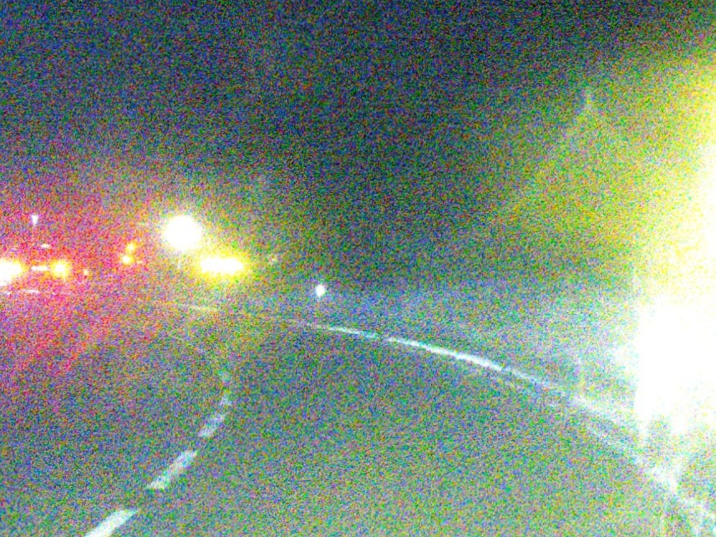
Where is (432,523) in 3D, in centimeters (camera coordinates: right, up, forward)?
(46, -156, 1763)

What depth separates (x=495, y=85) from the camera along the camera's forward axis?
89.0ft

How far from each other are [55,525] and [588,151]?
1118 cm

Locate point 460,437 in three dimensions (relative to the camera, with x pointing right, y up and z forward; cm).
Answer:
(97, -159, 2704)

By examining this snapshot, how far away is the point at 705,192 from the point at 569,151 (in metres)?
1.35

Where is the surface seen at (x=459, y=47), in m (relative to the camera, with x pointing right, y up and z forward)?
(0.95, 2.08, 27.08)

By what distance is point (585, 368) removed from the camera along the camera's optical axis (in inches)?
1068

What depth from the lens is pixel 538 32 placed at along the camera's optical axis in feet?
88.4

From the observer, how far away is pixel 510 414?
2717 centimetres

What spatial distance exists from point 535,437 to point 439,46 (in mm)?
3784

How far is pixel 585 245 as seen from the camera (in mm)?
27099

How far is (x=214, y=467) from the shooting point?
23046 millimetres

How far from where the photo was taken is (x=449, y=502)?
18.8 metres

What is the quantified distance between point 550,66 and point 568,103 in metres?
0.39

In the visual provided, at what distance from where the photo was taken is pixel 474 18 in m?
27.2

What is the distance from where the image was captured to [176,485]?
67.3ft

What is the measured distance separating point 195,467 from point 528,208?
5.94 meters

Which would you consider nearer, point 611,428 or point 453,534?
point 453,534

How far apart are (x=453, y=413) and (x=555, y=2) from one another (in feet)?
13.1

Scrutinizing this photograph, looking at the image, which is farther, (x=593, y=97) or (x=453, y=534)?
(x=593, y=97)
